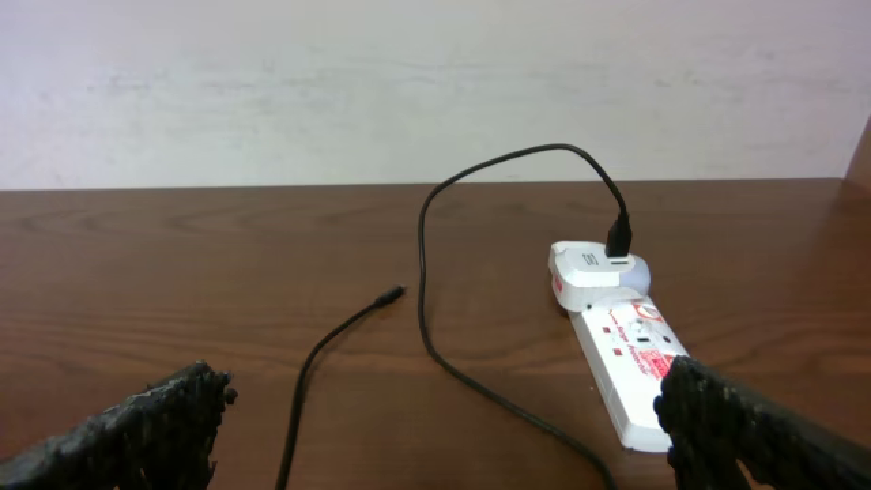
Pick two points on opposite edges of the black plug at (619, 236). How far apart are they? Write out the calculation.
Actual size ≈ 3.5 cm
Edges: (616, 256), (623, 213)
Size in the image = √((623 - 616)² + (256 - 213)²) = 44 px
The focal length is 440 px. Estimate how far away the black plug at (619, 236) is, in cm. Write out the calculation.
Distance = focal length · actual size / size in the image = 440 · 3.5 / 44 = 35.0 cm
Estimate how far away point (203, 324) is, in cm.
38.1
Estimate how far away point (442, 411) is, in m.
0.296
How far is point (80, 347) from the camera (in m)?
0.361
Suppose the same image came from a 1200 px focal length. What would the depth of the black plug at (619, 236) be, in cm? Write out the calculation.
Distance = focal length · actual size / size in the image = 1200 · 3.5 / 44 = 95.5 cm
